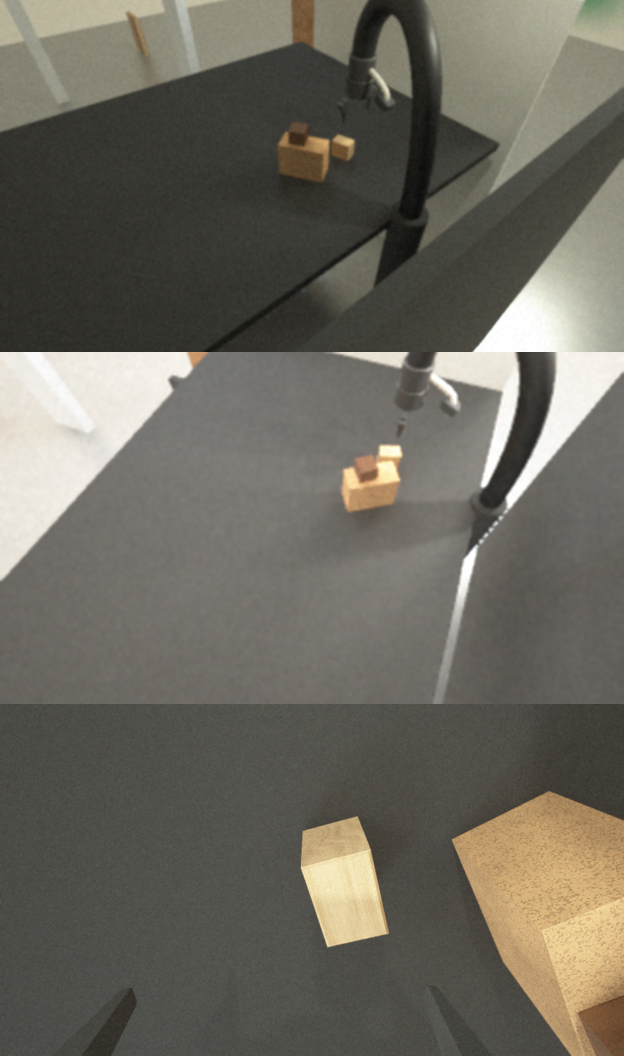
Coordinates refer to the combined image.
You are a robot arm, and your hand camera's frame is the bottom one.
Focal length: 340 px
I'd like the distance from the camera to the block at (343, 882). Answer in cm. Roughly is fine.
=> approximately 17 centimeters
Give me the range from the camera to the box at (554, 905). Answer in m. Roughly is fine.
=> approximately 0.14 meters
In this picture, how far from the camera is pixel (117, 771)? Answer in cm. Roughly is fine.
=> approximately 20 centimeters
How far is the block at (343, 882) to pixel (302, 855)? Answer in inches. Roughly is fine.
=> approximately 1 inch
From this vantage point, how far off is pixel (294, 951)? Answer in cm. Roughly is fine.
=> approximately 26 centimeters
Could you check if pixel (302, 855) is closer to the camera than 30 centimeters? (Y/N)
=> Y
